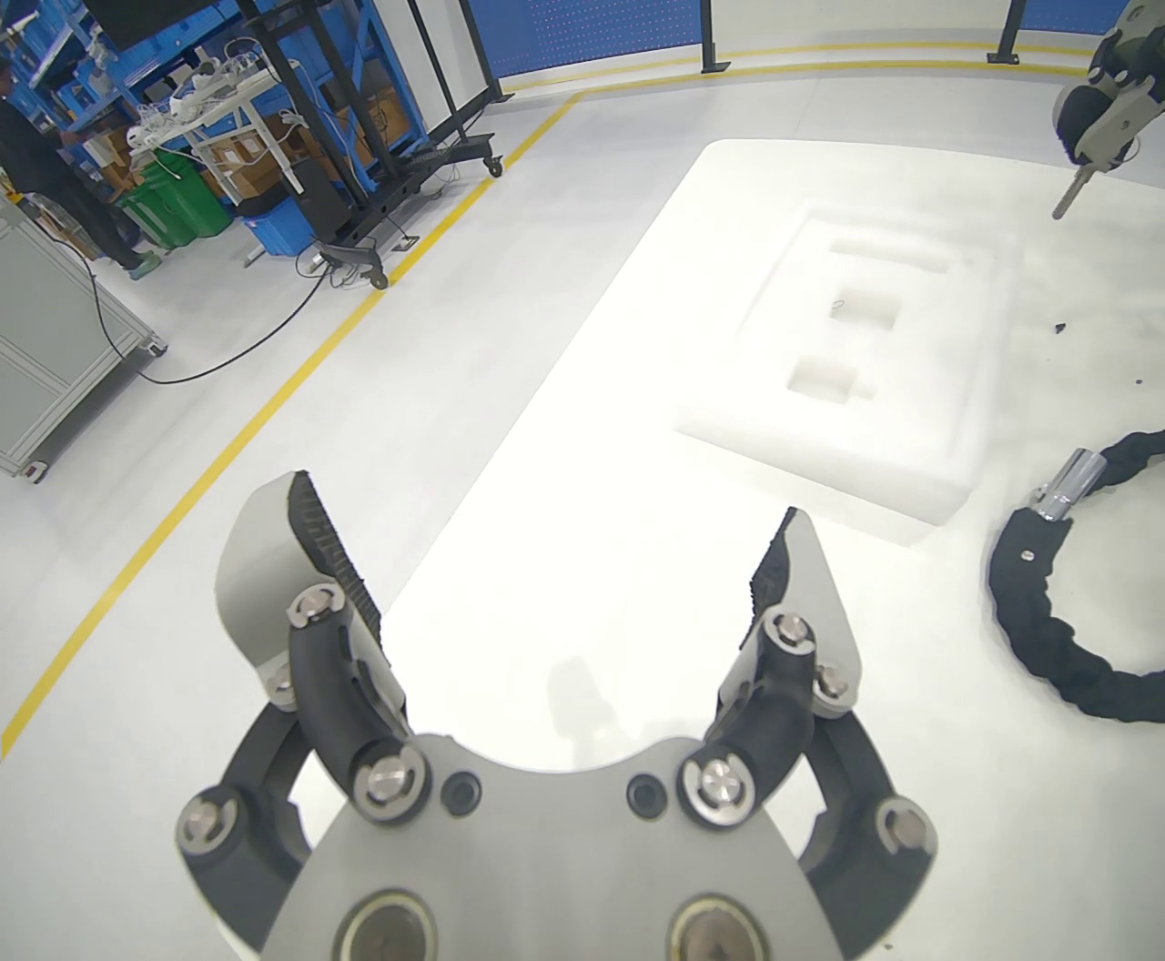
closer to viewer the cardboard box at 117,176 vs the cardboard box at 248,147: cardboard box at 248,147
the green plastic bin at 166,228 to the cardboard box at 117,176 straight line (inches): 16.7
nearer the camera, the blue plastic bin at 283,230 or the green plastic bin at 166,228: blue plastic bin
